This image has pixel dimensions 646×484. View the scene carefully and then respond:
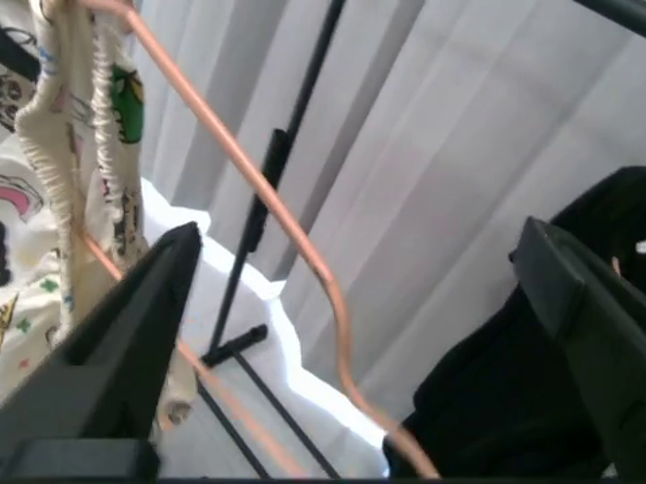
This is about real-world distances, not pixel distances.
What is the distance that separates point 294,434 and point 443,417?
56.7 cm

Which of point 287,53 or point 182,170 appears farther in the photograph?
point 182,170

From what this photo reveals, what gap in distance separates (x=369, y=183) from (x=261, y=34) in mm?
518

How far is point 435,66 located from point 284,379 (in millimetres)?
886

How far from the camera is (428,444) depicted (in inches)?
27.09

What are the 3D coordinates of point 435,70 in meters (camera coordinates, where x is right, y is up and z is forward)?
(0.224, 0.342, 0.859)

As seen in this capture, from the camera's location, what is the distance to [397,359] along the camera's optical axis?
3.469 feet

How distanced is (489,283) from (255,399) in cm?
68.1

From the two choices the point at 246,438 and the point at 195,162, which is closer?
the point at 246,438

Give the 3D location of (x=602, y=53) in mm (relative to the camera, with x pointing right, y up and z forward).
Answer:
(442, 299, 673)

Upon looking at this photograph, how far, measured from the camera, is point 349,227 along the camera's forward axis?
1092 millimetres

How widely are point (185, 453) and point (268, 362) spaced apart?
0.33m

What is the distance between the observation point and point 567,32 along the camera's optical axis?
0.69m

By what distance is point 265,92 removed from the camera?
1.21 metres

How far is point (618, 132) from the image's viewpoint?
682mm

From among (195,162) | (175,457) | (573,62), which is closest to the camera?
(573,62)

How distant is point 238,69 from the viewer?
1.25m

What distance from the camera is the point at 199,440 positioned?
3.430 ft

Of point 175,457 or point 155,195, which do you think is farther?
point 155,195

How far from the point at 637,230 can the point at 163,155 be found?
142.8cm

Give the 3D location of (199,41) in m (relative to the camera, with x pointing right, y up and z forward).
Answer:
(-0.372, 0.610, 1.313)

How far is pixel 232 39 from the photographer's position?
1229 millimetres

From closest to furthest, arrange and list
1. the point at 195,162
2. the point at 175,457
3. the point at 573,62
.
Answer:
the point at 573,62, the point at 175,457, the point at 195,162
